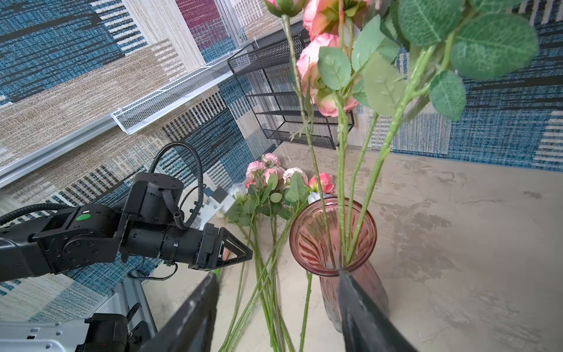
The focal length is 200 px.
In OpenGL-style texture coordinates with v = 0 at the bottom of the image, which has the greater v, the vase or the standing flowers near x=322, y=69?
the standing flowers

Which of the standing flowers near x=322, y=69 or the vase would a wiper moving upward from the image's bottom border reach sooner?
the vase

